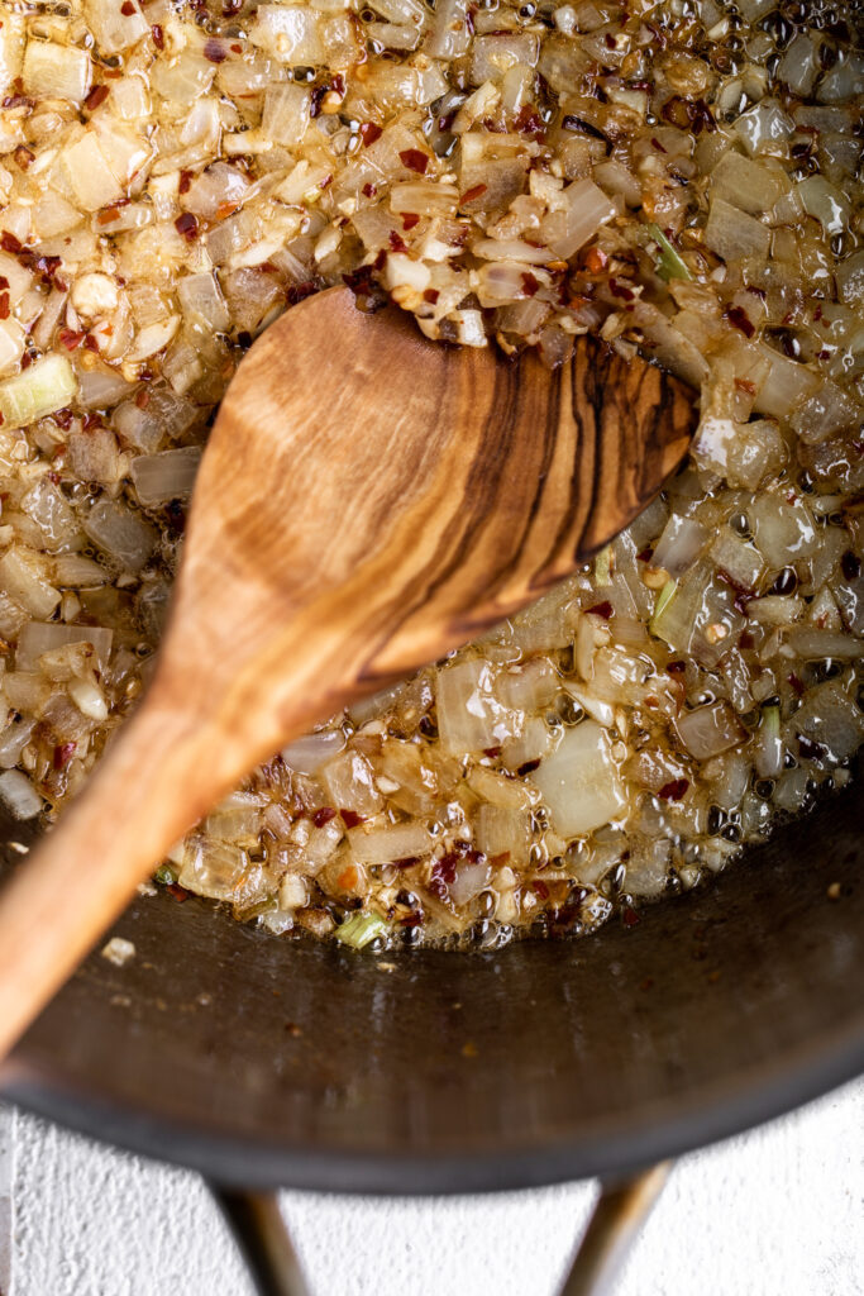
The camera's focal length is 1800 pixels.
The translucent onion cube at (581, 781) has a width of 0.5 in.
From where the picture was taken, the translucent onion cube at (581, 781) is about 9.2 in away.
